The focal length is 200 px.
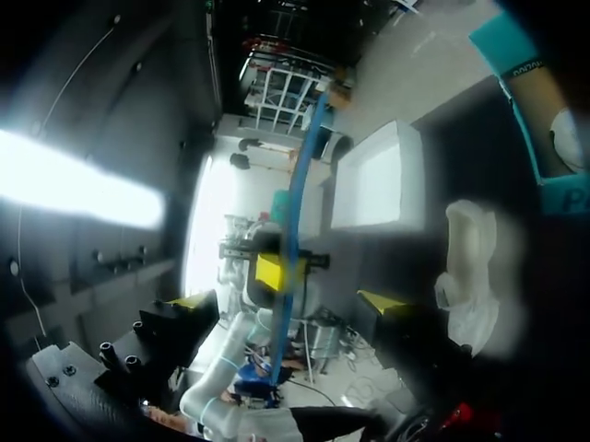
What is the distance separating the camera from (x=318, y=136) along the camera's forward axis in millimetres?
1576

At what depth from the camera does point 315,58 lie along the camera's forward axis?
7.998 feet

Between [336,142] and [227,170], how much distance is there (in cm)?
363.5

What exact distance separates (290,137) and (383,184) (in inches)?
189.41

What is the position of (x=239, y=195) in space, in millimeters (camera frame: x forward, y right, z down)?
(4585, -1212, -639)

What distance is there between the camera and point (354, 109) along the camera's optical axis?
8.226 ft

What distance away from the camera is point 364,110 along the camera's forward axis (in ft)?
7.222

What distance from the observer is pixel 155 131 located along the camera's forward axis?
2.685m

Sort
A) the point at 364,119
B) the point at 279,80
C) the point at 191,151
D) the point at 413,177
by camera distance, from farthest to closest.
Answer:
the point at 191,151
the point at 279,80
the point at 364,119
the point at 413,177

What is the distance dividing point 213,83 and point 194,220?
10.847 feet

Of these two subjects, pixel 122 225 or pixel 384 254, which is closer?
pixel 384 254

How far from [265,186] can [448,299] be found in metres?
4.702

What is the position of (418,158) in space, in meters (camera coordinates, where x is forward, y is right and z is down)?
(0.414, 0.345, -0.168)

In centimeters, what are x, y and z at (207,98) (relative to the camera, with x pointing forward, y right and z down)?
(365.2, -193.5, -295.1)

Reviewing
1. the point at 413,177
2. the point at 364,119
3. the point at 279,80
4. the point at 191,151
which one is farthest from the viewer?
the point at 191,151

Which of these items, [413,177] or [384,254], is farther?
[384,254]

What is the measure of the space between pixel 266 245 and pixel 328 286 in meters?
0.714

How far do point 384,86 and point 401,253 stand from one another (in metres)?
2.294

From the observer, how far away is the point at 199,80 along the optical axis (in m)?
2.996

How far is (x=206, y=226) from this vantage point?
173.85 inches

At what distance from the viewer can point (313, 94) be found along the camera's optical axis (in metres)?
3.393

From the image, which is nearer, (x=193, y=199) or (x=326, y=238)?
(x=326, y=238)

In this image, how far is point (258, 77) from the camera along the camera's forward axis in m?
3.514
